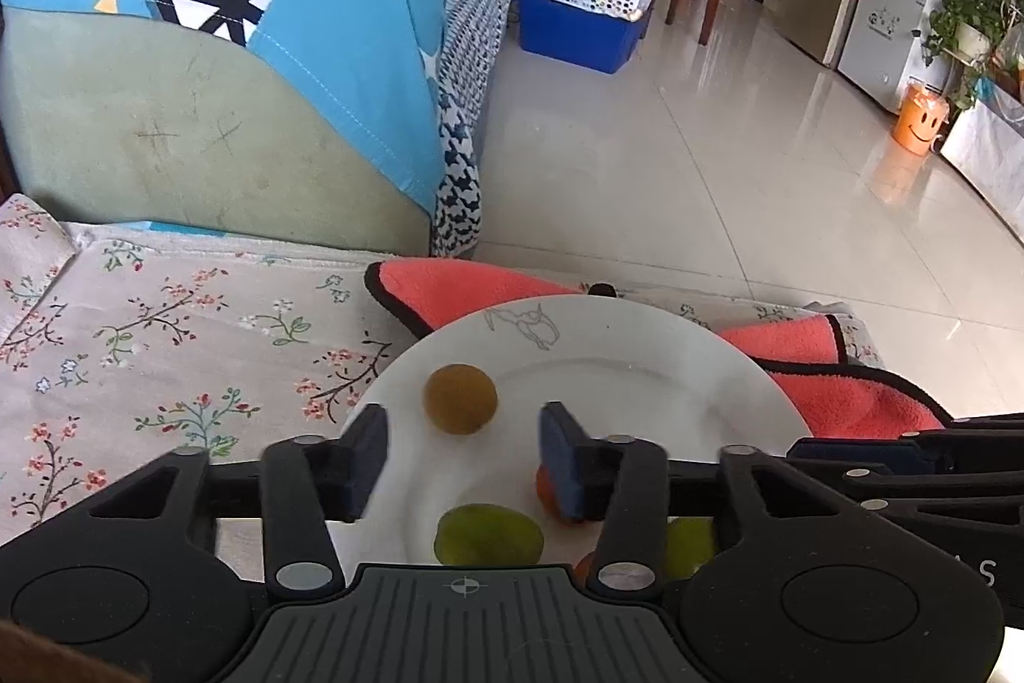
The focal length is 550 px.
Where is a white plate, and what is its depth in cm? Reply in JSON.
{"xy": [628, 368], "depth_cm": 23.4}
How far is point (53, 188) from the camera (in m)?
0.31
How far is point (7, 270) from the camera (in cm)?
24.9
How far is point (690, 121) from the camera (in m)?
1.37
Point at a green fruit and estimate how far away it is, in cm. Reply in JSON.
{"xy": [476, 534], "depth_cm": 16.4}
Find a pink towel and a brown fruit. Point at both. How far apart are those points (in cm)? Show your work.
Pink towel: at (844, 401), depth ≈ 20.5 cm
Brown fruit: at (460, 398), depth ≈ 21.4 cm
Difference across the image ≈ 17.5 cm
Depth difference = 21.4 − 20.5 = 0.9 cm
Straight-line distance = √(difference across the image² + depth difference²) = √(17.5² + 0.9²) = 17.5 cm
